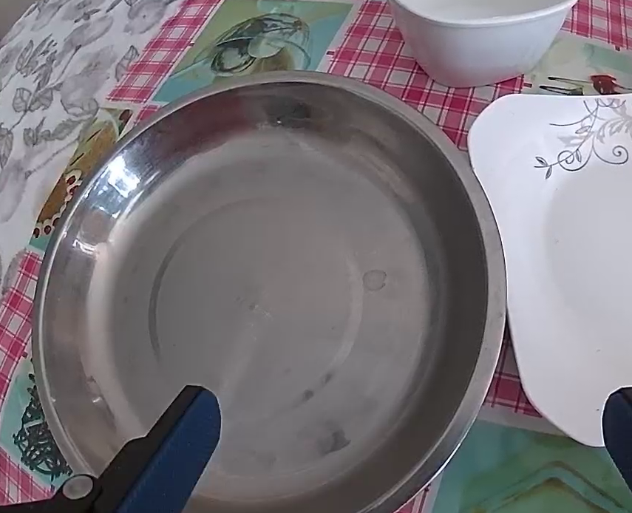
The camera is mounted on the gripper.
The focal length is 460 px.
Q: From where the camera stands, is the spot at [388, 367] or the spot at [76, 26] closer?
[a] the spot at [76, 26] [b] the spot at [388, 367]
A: b
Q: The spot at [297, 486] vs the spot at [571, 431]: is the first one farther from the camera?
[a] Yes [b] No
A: a
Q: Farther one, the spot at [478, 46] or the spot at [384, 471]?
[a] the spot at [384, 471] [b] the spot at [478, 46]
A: b
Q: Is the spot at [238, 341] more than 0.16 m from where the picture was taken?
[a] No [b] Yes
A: b
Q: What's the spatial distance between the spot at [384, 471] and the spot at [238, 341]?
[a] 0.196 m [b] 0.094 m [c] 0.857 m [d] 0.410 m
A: b
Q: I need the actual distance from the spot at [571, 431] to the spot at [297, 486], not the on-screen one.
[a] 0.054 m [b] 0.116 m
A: b
